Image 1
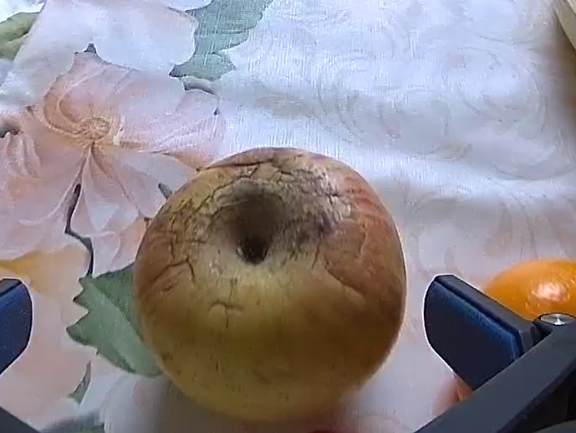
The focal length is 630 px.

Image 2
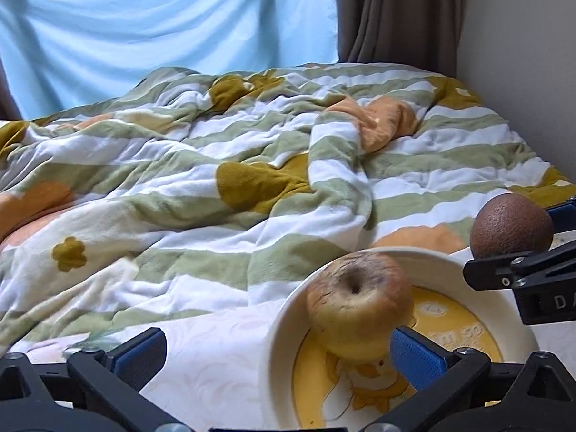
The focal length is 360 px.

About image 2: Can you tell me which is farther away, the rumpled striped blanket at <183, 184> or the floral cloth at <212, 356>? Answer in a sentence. Comparing the floral cloth at <212, 356> and the rumpled striped blanket at <183, 184>, the more distant object is the rumpled striped blanket.
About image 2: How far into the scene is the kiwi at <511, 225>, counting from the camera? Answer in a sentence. Relative to the camera, the kiwi at <511, 225> sits at a depth of 17.2 centimeters.
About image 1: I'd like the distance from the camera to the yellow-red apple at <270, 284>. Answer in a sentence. The image puts the yellow-red apple at <270, 284> at a depth of 13.7 centimeters.
